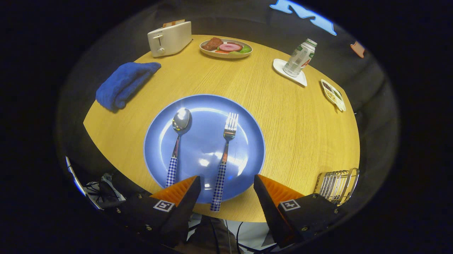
What depth would a depth sensor at the camera report for the blue plate located at (x=248, y=140)?
Answer: About 20.7 centimeters.
depth from camera for point (x=202, y=88)
Answer: About 25.3 centimeters.
the depth at point (x=268, y=70)?
Answer: About 31.7 centimeters.
How far from the camera would you say point (x=169, y=57) is?
Answer: About 30.6 centimeters.
Judging by depth only, is point (x=227, y=188) nearer to the viewer than point (x=243, y=50)? Write 1 for yes and 0 for no.
Answer: 1
